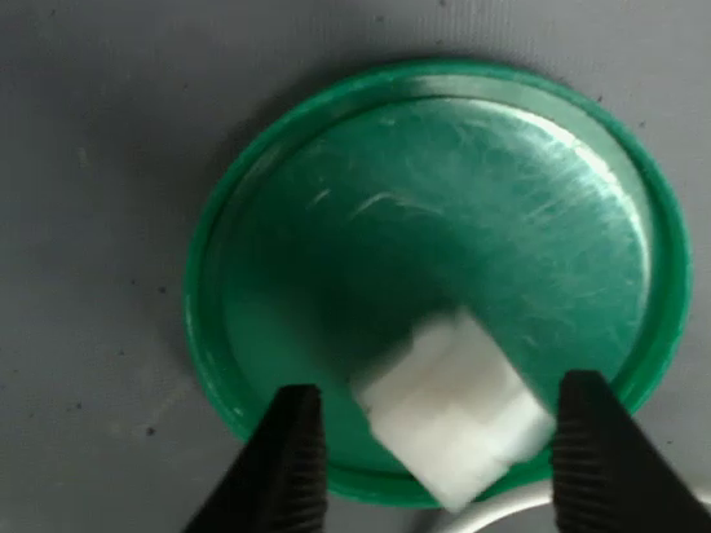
Operator: Tell me the width of the white terminal at x=454, y=410 in the real world.
Robot: approximately 2.7 cm
Operator: How far off is the white terminal at x=454, y=410 from whoever took this picture?
Robot: approximately 13.9 cm
Operator: Camera-to-green lid at x=427, y=197 range?
Robot: approximately 13.3 cm
